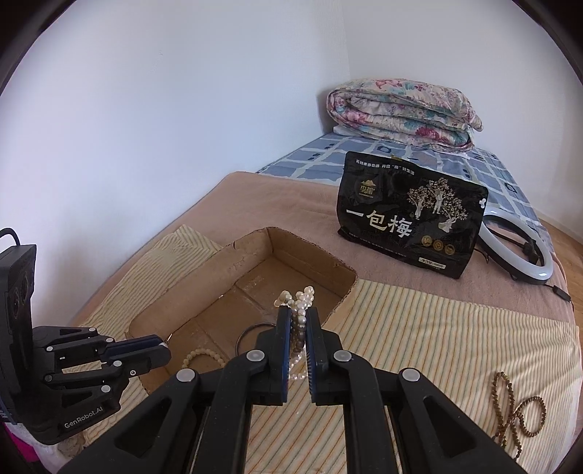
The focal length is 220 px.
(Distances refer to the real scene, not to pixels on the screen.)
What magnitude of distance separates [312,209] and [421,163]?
0.537 m

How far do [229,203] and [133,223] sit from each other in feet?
0.805

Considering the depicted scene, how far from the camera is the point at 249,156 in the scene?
68.0cm

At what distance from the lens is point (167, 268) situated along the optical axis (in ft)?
1.218

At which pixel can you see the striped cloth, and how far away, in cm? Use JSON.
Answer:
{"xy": [419, 328], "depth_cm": 24.3}

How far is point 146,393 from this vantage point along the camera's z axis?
0.682 ft

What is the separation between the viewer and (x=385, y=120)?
83.4 centimetres

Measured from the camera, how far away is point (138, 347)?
136 mm

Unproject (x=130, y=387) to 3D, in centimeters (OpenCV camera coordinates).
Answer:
(-23.0, 18.9, 21.0)

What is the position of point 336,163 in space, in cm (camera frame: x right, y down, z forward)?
(14.5, -30.2, 69.9)

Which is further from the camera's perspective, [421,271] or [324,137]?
[324,137]

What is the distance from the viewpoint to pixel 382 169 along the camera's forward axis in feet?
1.003

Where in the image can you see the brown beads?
[517,412]

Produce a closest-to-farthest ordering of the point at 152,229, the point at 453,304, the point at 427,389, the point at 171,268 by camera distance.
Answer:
the point at 427,389 → the point at 453,304 → the point at 171,268 → the point at 152,229

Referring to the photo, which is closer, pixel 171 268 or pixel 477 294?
pixel 477 294

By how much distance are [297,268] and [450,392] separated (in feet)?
0.897

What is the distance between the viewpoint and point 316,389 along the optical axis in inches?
2.47

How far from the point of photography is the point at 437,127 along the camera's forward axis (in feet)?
2.406

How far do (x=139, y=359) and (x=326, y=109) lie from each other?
122.8cm
